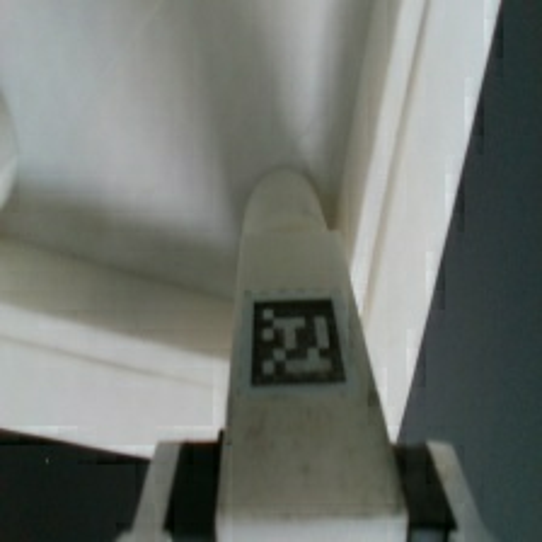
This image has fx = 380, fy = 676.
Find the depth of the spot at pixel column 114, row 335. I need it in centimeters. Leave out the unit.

13

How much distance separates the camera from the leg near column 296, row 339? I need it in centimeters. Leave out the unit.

8

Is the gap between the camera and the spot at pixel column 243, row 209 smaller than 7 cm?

no

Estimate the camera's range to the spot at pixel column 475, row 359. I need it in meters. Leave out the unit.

0.18

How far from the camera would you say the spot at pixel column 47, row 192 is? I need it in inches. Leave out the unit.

6

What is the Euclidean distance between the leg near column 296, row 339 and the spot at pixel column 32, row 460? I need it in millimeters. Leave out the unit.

150

